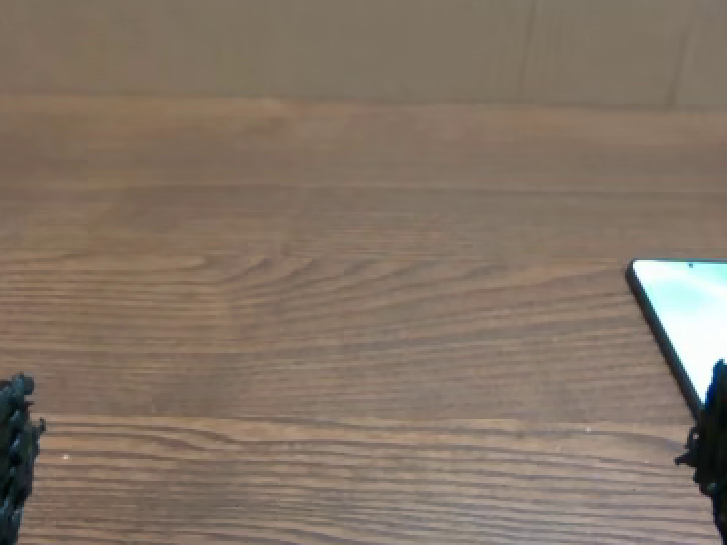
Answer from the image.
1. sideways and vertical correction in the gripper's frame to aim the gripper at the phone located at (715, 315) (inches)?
8.0in to the right, then 5.8in down.
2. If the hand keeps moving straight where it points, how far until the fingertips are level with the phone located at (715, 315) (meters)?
0.217m.
